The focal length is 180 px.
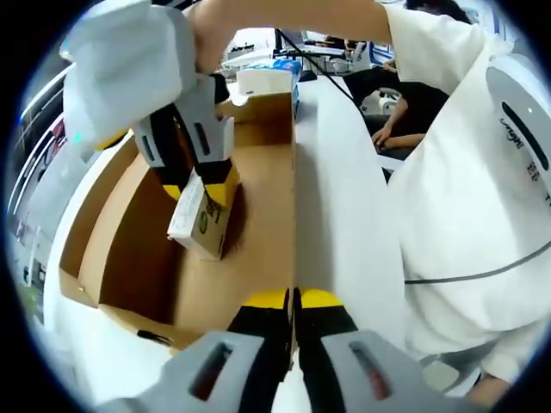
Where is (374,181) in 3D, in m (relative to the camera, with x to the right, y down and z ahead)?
(0.125, -0.040, 0.239)

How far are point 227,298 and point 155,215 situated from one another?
0.119 meters

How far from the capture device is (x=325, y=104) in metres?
0.399

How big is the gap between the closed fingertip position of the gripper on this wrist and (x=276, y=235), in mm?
76

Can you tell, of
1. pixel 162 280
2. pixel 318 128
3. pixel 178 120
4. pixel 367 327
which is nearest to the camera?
pixel 178 120

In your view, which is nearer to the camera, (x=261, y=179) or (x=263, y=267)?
(x=263, y=267)

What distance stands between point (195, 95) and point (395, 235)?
0.770 feet

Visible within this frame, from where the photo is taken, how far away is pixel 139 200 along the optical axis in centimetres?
13.8

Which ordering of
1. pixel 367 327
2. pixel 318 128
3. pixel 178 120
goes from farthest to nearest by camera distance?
pixel 318 128
pixel 367 327
pixel 178 120

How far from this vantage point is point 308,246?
0.193 metres

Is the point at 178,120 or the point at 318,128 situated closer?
the point at 178,120

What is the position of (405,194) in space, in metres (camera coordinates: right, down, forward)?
(0.166, -0.020, 0.219)

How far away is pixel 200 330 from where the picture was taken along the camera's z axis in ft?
0.455

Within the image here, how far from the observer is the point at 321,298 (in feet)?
0.292

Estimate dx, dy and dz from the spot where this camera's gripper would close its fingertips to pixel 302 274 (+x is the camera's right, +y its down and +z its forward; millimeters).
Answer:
(17, 15, 51)

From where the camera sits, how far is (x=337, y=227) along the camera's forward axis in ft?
0.666

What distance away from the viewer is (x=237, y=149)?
290 millimetres

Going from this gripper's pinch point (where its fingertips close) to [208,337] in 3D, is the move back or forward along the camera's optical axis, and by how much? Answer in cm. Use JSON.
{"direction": "back", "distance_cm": 7.1}

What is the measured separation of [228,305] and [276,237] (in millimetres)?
90

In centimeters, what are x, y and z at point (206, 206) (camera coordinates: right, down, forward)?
(-7.6, -0.2, 15.6)

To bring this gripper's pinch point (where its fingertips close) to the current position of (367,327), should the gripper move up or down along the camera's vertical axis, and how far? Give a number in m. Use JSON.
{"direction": "down", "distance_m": 0.063}

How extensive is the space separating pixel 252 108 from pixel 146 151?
180 millimetres

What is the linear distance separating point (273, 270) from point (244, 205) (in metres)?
0.092

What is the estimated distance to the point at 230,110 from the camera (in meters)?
0.243

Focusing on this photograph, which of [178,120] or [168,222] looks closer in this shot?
[178,120]

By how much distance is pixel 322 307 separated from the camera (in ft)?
0.263

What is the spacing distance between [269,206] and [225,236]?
0.063 metres
